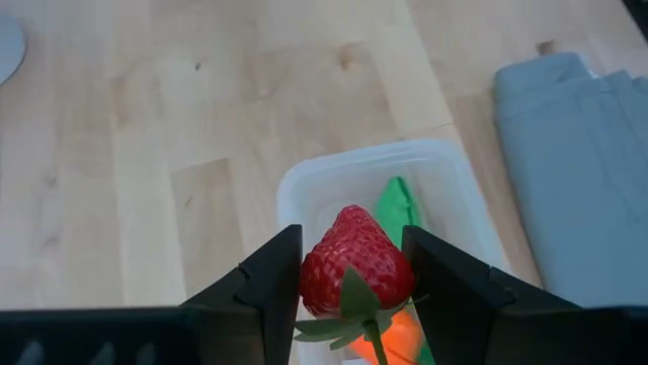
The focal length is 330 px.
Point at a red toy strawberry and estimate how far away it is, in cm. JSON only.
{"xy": [356, 283], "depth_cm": 8.3}
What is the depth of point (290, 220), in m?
0.201
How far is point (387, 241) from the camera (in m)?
0.096
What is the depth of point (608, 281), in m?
0.221
